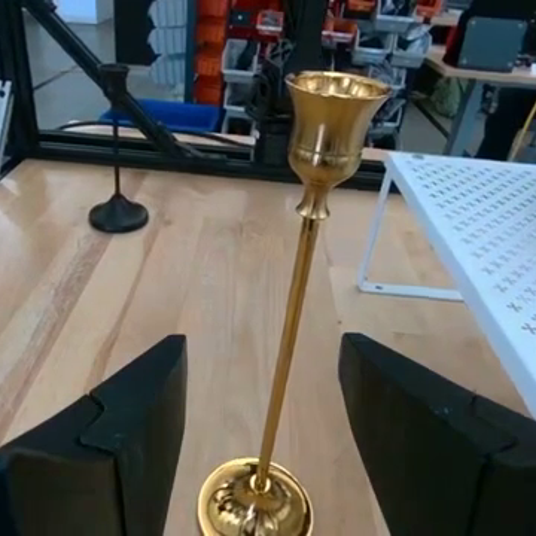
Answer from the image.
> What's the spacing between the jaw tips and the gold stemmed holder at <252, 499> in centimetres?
19.3
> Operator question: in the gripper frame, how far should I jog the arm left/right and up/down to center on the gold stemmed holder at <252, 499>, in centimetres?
right by 0.9, down by 15.9
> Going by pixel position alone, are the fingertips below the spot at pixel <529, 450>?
no
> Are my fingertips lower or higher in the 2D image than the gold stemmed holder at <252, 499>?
higher
